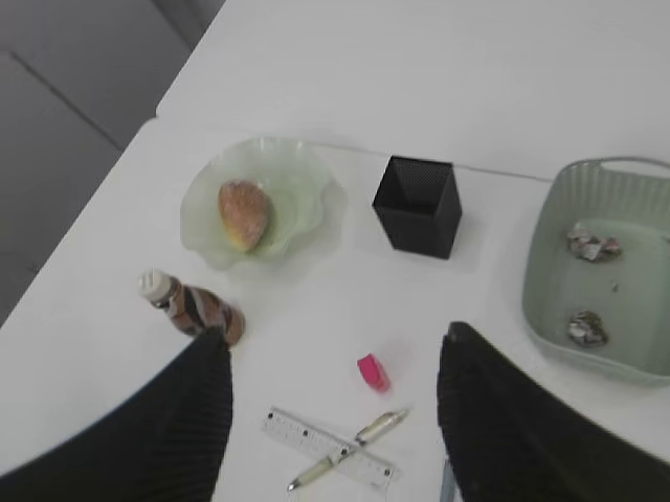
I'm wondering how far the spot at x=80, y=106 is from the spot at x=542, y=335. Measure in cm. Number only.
136.5
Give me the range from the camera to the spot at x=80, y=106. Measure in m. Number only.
1.433
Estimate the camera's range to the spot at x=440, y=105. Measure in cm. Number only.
75.1
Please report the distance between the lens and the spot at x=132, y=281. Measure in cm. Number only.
75.9
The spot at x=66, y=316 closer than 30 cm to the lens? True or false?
false
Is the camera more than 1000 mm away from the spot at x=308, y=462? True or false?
false
